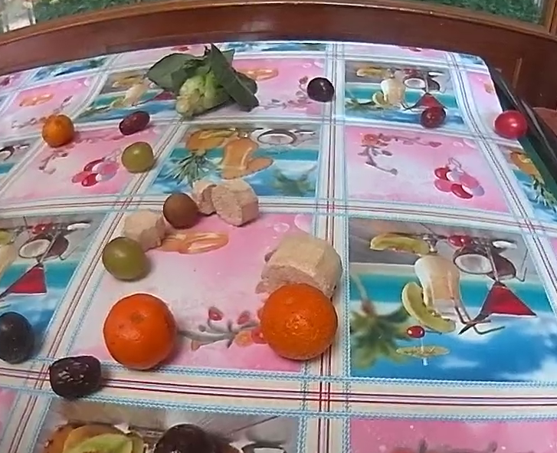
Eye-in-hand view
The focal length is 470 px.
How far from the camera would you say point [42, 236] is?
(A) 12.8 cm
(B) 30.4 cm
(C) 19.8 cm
B
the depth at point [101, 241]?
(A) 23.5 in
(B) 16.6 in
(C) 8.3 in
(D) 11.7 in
D
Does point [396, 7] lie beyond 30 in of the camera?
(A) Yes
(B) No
A
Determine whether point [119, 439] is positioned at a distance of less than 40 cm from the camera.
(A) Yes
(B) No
A
